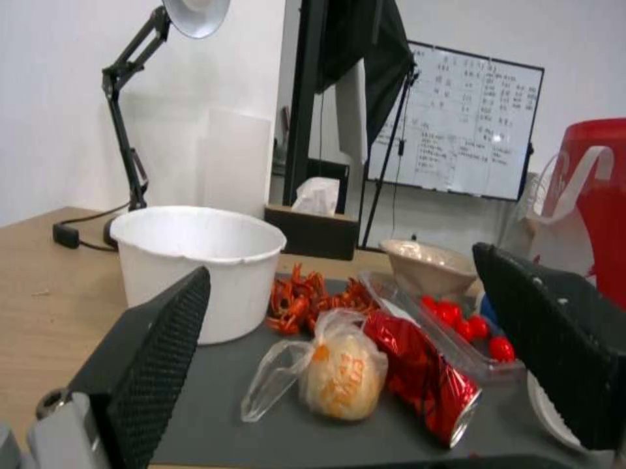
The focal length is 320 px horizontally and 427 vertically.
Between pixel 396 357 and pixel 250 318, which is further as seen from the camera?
pixel 250 318

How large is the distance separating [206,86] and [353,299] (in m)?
0.526

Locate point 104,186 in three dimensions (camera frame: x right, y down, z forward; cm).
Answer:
(-50.8, -9.7, 76.5)

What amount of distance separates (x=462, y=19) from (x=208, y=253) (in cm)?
276.6

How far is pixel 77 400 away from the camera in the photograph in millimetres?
64

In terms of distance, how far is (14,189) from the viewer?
74.1 cm

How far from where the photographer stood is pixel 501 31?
8.388 feet

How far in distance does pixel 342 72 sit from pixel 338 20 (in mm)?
135

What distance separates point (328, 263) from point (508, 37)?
9.015 ft

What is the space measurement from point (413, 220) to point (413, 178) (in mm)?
473

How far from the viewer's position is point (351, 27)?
878 mm

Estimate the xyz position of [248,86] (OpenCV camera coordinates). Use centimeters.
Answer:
(-15.4, -27.4, 75.3)

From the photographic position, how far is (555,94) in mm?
2706

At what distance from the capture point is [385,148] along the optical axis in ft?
8.532

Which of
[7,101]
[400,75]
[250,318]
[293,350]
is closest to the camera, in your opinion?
[293,350]

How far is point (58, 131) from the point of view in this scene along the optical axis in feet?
2.386

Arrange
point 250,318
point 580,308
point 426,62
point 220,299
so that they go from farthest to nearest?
point 426,62, point 250,318, point 220,299, point 580,308

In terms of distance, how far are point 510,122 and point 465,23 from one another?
74.2 cm

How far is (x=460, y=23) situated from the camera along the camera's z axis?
8.256 feet

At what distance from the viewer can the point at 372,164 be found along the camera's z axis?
261.7 centimetres

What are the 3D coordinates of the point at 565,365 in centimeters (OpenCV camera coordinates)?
(6.0, 2.2, 7.4)
